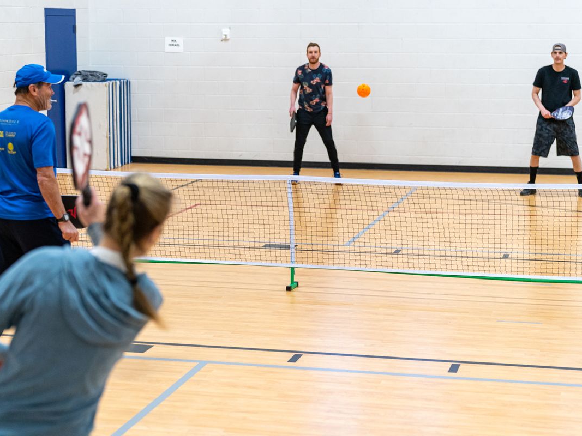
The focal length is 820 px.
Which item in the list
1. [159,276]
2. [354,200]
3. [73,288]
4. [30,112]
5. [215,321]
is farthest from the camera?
[354,200]

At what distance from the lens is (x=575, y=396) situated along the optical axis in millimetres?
4838

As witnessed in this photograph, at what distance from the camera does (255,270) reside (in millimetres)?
7919

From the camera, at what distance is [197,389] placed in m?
4.95

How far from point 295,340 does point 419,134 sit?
29.4 ft

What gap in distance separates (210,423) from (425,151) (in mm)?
10420

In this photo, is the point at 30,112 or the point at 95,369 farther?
the point at 30,112

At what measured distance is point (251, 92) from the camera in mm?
14595

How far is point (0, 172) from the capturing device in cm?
467

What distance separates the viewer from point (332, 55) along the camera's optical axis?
1418cm

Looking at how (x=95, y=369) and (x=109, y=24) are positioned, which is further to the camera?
(x=109, y=24)

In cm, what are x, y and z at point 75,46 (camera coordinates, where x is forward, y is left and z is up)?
(1451, 383, 304)

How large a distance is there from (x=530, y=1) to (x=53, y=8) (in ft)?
26.0

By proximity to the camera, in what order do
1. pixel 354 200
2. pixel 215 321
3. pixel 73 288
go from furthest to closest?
pixel 354 200 > pixel 215 321 > pixel 73 288

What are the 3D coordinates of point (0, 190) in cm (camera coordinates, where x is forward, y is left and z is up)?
(472, 167, 16)

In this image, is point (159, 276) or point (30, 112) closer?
point (30, 112)

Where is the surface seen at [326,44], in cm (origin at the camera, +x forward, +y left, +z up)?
(1417, -61, 300)

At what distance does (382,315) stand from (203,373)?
5.91 ft

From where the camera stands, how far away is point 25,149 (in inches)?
180

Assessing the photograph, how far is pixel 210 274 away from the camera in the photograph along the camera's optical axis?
7758 millimetres

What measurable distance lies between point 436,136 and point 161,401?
1027 cm

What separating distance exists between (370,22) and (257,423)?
10.6 meters

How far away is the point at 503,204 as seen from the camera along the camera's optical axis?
1140 cm
